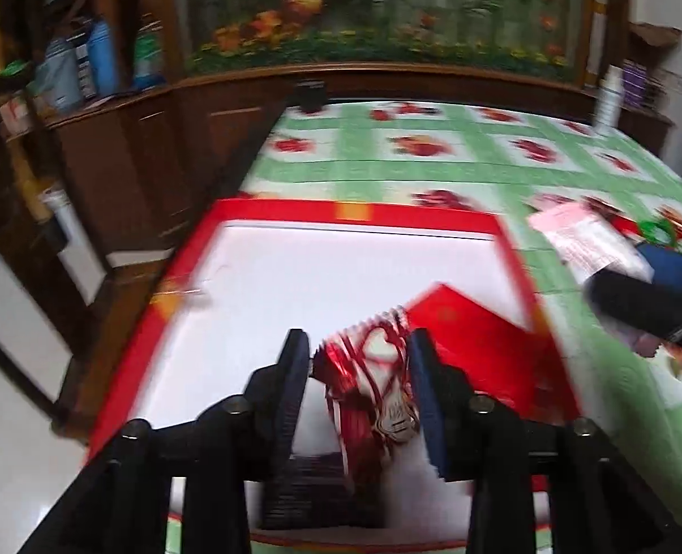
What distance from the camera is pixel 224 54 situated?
1124 millimetres

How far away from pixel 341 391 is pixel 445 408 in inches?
1.59

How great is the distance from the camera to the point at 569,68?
3.630ft

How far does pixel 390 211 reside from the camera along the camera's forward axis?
30.1 centimetres

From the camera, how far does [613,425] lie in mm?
164

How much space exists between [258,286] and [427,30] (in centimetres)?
135.0

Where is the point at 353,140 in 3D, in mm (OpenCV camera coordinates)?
(18, -205, 498)

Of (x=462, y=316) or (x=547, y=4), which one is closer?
(x=462, y=316)

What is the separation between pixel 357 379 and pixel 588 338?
21.5 centimetres

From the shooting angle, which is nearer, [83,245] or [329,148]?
[329,148]

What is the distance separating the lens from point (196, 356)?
210 millimetres

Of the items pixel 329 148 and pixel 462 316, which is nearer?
pixel 462 316

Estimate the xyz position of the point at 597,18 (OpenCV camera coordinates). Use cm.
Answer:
(119.7, -118.2, 94.0)

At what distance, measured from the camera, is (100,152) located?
1.14 m

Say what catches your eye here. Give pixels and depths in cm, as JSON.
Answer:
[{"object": "striped packet", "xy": [370, 379], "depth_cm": 11.2}]

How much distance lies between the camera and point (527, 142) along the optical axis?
509 mm

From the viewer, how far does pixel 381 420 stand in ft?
0.35

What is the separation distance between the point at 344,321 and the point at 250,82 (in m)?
1.25
